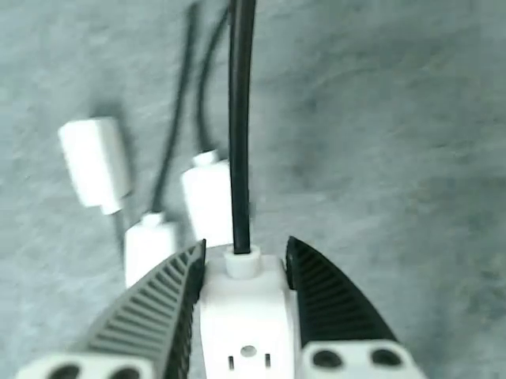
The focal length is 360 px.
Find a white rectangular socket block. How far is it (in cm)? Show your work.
Location: (206, 181)
Opposite edges: (204, 153), (210, 246)
Apparent size = √((210 - 204)² + (246 - 153)²) = 93 px
Actual size ≈ 5.7 cm
Distance = focal length · actual size / apparent size = 360 · 5.7 / 93 = 22.1 cm
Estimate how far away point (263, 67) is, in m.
0.21
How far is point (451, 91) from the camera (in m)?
0.21
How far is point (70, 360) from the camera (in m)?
0.07
